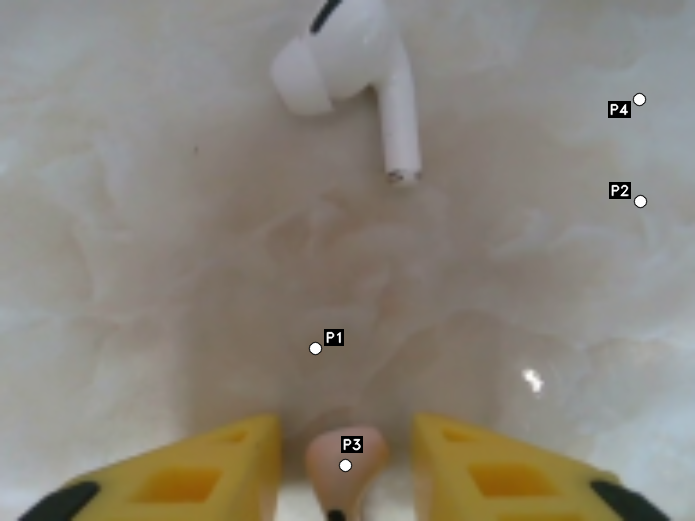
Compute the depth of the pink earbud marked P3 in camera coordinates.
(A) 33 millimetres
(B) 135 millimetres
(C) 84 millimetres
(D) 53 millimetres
(C)
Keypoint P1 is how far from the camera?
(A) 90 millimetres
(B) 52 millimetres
(A)
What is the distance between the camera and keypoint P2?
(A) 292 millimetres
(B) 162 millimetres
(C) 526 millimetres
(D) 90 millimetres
(D)
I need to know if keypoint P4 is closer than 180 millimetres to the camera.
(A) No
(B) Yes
(B)
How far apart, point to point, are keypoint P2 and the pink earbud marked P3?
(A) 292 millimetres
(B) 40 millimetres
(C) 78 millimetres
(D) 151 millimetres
(C)
